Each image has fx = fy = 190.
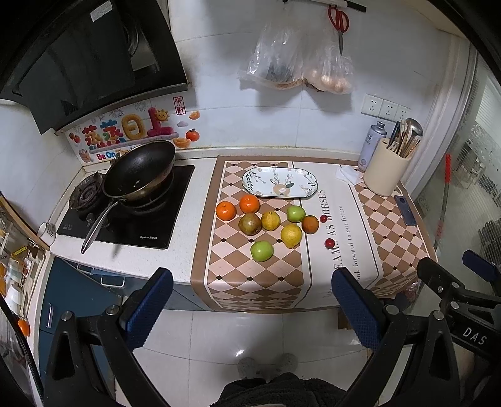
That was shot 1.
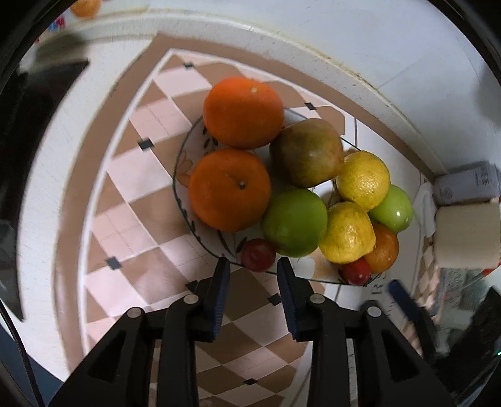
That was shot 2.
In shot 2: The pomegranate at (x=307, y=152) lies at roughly 13.9 cm from the camera.
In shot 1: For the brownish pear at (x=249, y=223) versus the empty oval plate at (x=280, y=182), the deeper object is the empty oval plate.
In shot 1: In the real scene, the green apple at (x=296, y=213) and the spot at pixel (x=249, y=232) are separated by 15.7 cm, point to point.
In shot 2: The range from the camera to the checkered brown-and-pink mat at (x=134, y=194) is 15.7 cm.
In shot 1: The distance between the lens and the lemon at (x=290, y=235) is 52.7 cm.
